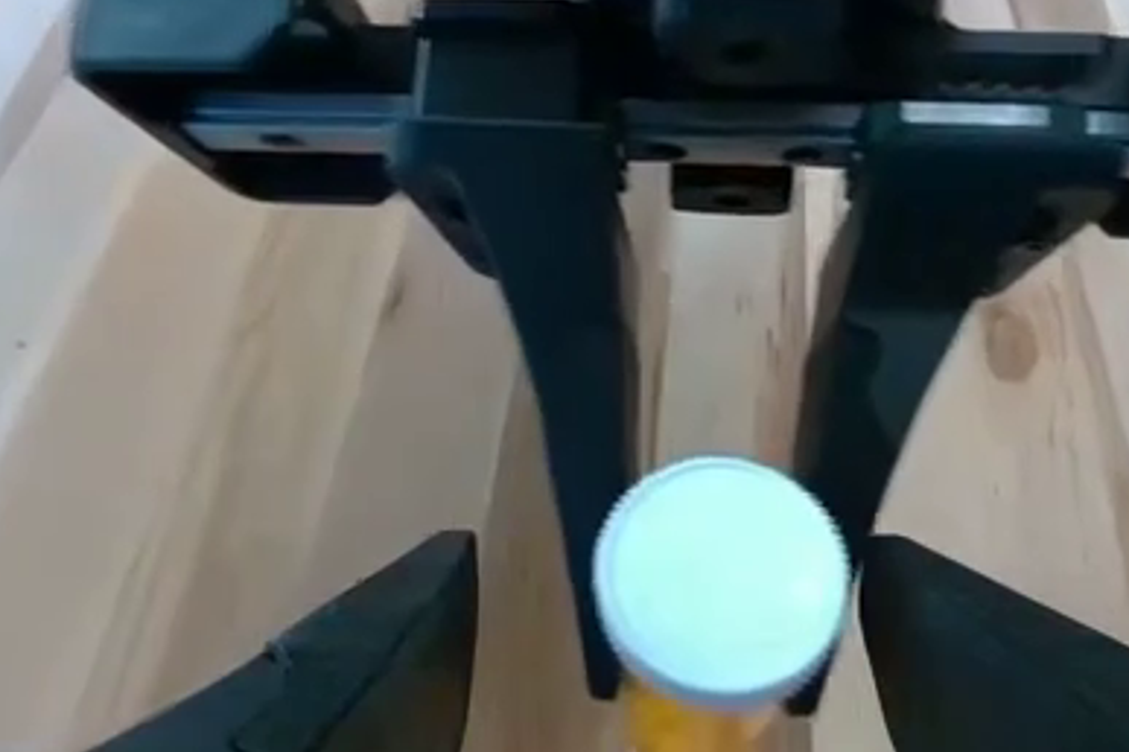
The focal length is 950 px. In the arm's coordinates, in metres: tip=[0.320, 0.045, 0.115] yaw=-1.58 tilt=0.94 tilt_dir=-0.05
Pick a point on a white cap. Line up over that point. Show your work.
White cap: at (722, 555)
Spot straight below the gripper: (688, 580)
Gap right in the picture ≈ 0.000 m
Gap up in the picture ≈ -0.006 m, after correcting for the viewing angle (in raw pixels, the point is above the landing spot)
Picture right, in the arm's axes = (cos(yaw), sin(yaw)) = (cos(-1.58), sin(-1.58)) = (-0.009, -1.000)
Picture up, in the arm's axes = (-sin(yaw), cos(yaw)) = (1.000, -0.009)
Move = gap right * picture right + gap up * picture up = 0.000 * (-0.009, -1.000) + (-0.006) * (1.000, -0.009) = (-0.006, 0.000) m
New position = tip + move = (0.320, 0.045) + (-0.006, 0.000) = (0.314, 0.045) m
Distance to move = sqrt((-0.006)^2 + 0.000^2) = 0.006 m
Already lined up (within 0.02 m)? 0.006 < 0.02, so yes
